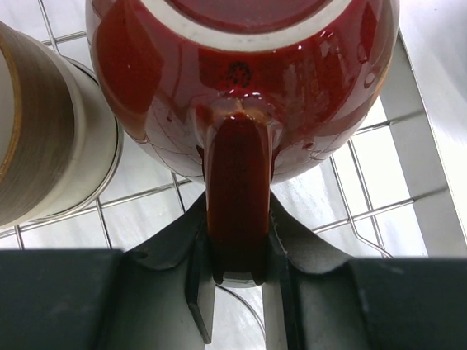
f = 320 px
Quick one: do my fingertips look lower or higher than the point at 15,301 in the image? In the image, the fingertips appear higher than the point at 15,301.
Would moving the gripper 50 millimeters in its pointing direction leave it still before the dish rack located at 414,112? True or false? True.
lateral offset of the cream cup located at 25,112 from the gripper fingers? Should be 5.2 centimeters left.
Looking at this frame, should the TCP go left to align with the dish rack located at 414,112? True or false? False.
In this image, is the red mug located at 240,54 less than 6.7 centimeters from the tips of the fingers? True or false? False.
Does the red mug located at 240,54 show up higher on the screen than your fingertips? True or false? True.
